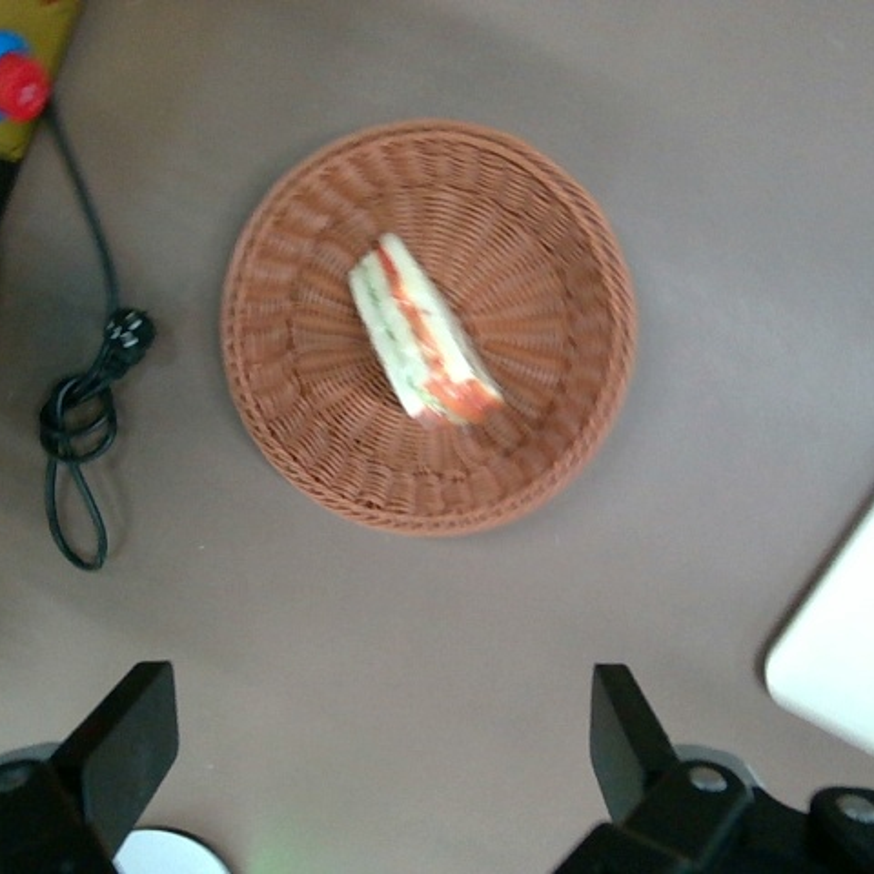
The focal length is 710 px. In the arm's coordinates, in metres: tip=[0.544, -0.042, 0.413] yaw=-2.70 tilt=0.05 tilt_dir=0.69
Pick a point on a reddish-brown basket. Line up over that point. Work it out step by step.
Reddish-brown basket: at (507, 235)
Where the gripper would land: (449, 422)
Gap right in the picture ≈ 0.045 m
Gap up in the picture ≈ 0.140 m
Picture right, in the arm's axes = (cos(yaw), sin(yaw)) = (cos(-2.70), sin(-2.70)) = (-0.904, -0.427)
Picture up, in the arm's axes = (-sin(yaw), cos(yaw)) = (0.427, -0.904)
Move = gap right * picture right + gap up * picture up = 0.045 * (-0.904, -0.427) + 0.140 * (0.427, -0.904) = (0.019, -0.146) m
Goal = tip + move = (0.544, -0.042) + (0.019, -0.146) = (0.563, -0.188) m
Length of the move = sqrt(0.019^2 + (-0.146)^2) = 0.147 m
Lined up to begin with (within 0.02 m)? 0.147 >= 0.02, so no
